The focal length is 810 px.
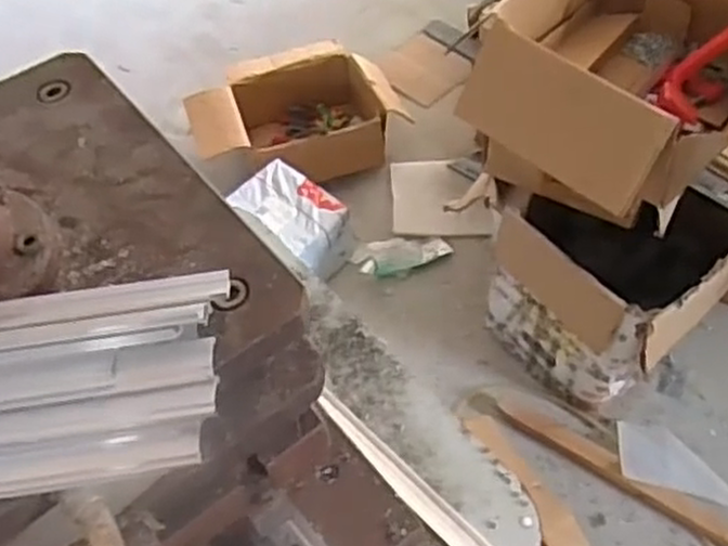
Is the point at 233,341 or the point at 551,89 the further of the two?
the point at 551,89

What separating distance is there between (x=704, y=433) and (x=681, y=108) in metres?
0.668

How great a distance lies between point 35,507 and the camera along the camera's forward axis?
0.991ft

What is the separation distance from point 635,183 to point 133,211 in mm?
834

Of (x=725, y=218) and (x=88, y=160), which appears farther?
(x=725, y=218)

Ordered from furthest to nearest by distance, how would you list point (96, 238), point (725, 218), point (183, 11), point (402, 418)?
point (183, 11), point (725, 218), point (402, 418), point (96, 238)

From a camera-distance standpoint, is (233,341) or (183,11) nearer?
(233,341)

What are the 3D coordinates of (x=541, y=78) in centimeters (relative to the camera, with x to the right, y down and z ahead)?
(24.2, -26.6, 108.3)

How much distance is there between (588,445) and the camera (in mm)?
1518

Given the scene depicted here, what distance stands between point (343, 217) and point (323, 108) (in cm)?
41.2

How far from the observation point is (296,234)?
161.8 centimetres

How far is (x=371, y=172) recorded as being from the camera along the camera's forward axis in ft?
6.199

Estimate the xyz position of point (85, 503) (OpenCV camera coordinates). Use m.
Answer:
(-0.097, 0.080, 0.297)

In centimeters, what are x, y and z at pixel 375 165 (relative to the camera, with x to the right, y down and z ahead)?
(2.8, -25.3, 189.3)

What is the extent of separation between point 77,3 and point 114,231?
198.2 centimetres

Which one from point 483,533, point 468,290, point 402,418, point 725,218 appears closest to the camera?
point 483,533

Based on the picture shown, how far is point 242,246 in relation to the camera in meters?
0.358

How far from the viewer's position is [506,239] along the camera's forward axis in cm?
141.8

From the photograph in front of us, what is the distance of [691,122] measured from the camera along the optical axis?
1179 millimetres

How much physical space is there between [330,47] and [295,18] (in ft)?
1.180

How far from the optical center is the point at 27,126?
1.354ft

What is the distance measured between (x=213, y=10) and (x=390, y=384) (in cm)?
189.9

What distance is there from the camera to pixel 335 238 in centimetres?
166.3
